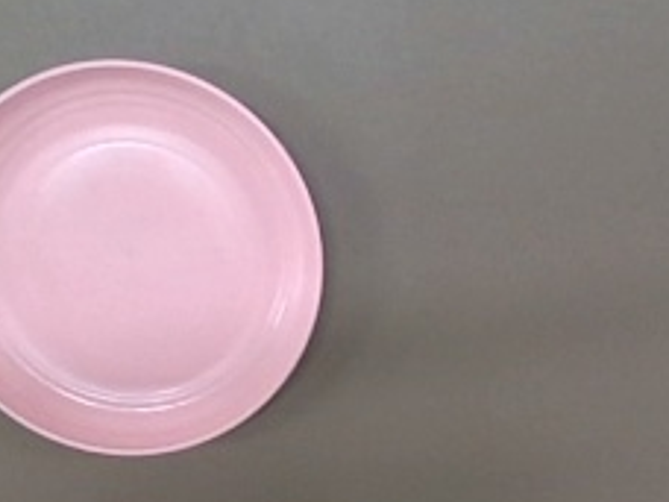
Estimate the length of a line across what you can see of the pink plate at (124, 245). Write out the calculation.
True size ≈ 19.7 cm
Edge pixels: (123, 63), (123, 453)
Size in the image = 453 − 63 = 390 px
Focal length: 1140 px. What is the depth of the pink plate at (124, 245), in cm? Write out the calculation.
Distance from the camera = focal length × true size / size in the image = 1140 × 19.7 / 390 = 57.6 cm
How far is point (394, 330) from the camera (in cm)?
61.1
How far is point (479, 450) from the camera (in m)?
0.632
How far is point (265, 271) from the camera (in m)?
0.591
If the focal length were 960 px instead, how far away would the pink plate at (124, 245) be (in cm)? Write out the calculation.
Distance from the camera = focal length × true size / size in the image = 960 × 19.7 / 390 = 48.5 cm
